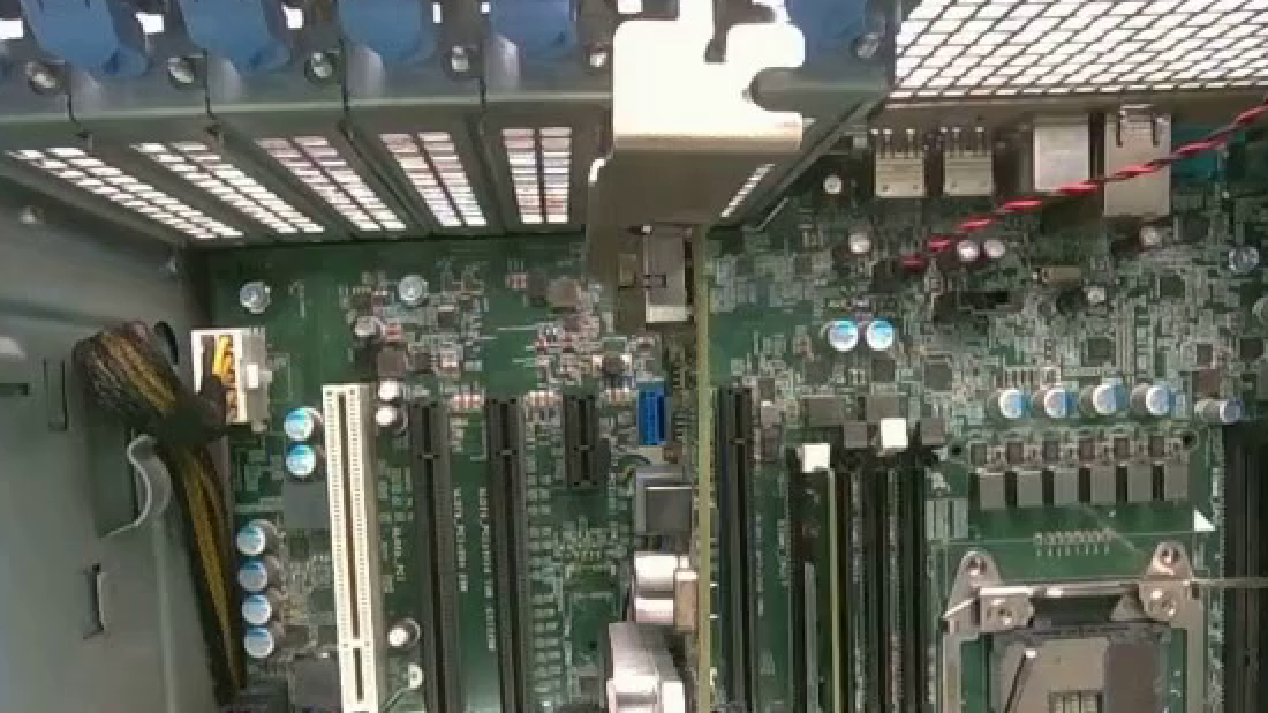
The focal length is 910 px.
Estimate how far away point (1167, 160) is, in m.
0.186
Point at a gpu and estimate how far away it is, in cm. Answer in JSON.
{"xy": [697, 584], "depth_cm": 14.2}
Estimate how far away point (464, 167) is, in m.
0.173
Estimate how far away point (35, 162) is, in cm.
15.1
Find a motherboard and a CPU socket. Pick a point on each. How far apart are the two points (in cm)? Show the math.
Motherboard: at (923, 469), depth ≈ 24.3 cm
CPU socket: at (1070, 700), depth ≈ 25.5 cm
Offset across the image ≈ 8.1 cm
Depth offset = 25.5 - 24.3 = 1.2 cm
Distance = √(offset across the image² + depth offset²) = √(8.1² + 1.2²) = 8.2 cm
